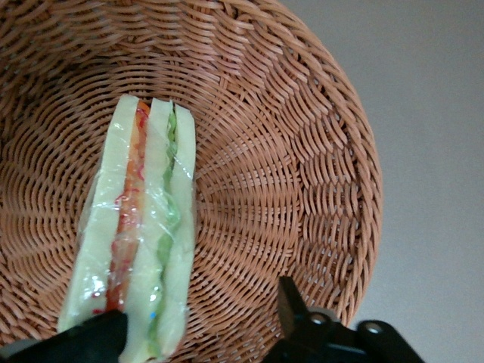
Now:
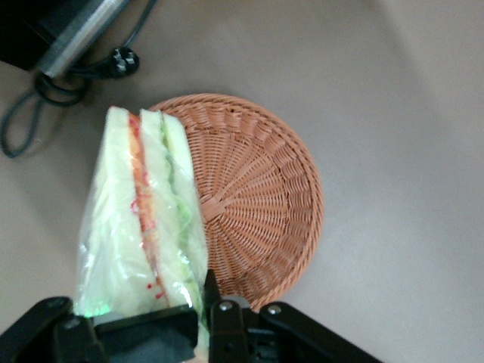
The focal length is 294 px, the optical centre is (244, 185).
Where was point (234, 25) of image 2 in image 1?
out of view
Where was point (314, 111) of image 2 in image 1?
[378, 73]
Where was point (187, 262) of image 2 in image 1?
moved
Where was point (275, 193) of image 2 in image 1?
[282, 208]
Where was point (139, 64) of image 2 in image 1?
out of view
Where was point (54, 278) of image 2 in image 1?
out of view
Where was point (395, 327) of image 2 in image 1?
out of view
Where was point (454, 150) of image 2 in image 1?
out of view
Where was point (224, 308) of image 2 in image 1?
on the gripper
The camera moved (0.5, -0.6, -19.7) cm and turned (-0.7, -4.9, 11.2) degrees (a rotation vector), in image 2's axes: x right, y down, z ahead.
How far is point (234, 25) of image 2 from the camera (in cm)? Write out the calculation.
Match in image 1: out of view, so can't triangulate
Depth ≈ 40.1 cm
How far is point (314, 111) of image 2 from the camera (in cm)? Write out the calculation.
Match in image 1: (378, 73)
Lens distortion: small
Corrected for the turn = (378, 73) rotated by (0.7, 4.9, -11.2) degrees = (384, 37)
Shift in y = 37 - 111 = -74 px
Pixels from centre = 37 - 185 = -148 px
Depth = (focal length · move down - pixels from centre · move ahead) / shift = (294 · (-0.6) - (-148) · (-19.7)) / (-74) = (-176.4 - 2915.6) / (-74) = -3092 / (-74) = 41.8 cm
